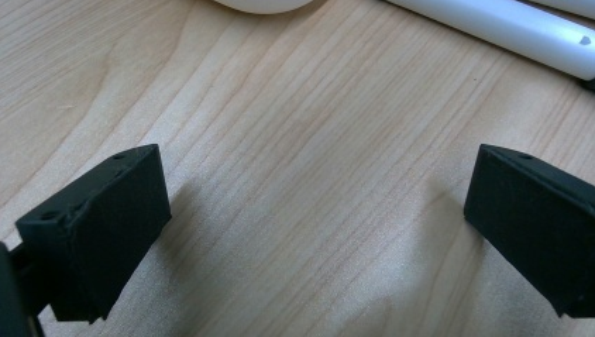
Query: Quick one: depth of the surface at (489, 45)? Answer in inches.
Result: 4.8
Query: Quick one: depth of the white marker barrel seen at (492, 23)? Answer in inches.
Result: 4.5
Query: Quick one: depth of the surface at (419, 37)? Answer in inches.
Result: 4.8
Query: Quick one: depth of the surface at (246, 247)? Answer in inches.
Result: 3.6
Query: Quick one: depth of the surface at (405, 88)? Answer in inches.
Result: 4.4
